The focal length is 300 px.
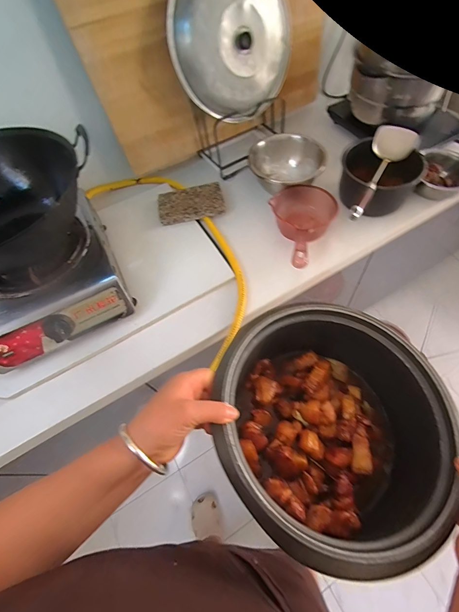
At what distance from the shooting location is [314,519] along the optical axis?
1.177 ft

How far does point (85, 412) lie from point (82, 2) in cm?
79.7

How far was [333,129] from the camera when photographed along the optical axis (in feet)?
3.261

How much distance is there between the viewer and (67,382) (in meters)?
0.683

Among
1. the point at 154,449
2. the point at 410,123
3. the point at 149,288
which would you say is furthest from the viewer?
the point at 410,123

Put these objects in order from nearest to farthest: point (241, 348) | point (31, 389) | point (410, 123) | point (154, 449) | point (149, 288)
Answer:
point (154, 449), point (241, 348), point (31, 389), point (149, 288), point (410, 123)

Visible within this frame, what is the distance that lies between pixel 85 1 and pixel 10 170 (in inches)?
14.43

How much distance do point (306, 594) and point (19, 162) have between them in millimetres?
974

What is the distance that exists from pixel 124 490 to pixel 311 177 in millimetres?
792

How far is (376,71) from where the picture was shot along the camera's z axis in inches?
28.23

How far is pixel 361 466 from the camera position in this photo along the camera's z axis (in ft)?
1.292

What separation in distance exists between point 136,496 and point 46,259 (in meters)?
0.998

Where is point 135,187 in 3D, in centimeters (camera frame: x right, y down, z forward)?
(-27.6, -35.4, 91.2)

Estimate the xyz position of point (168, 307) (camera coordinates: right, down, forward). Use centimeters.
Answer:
(-14.2, 0.3, 72.5)

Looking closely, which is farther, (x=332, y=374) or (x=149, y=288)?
(x=149, y=288)

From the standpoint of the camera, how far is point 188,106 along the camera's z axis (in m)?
0.828

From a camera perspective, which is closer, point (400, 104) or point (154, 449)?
point (154, 449)

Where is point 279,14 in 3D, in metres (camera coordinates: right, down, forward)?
(0.125, -0.724, 0.725)

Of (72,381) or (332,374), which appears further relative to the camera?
(72,381)

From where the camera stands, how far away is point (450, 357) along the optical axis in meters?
1.388

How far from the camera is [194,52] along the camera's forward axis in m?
0.696

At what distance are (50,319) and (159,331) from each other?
0.220 meters

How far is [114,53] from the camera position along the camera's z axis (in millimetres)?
681
